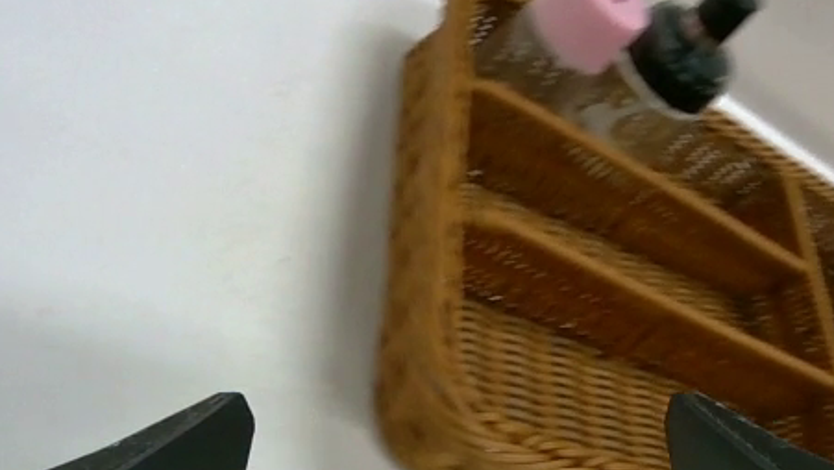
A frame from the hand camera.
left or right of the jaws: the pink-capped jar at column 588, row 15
With respect to the fingers, the pink-capped jar at column 588, row 15 is located on the right.
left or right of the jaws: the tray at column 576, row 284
With respect to the fingers, the tray at column 576, row 284 is located on the right.
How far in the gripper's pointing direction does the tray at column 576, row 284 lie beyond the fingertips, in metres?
The approach depth from the fingertips to the tray at column 576, row 284 is about 0.144 metres.
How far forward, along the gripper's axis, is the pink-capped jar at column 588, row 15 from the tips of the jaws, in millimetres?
Measured along the approach axis, the fingertips are short of the pink-capped jar at column 588, row 15 by 241 millimetres.
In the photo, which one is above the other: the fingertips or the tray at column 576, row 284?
In the photo, the tray at column 576, row 284 is above the fingertips.
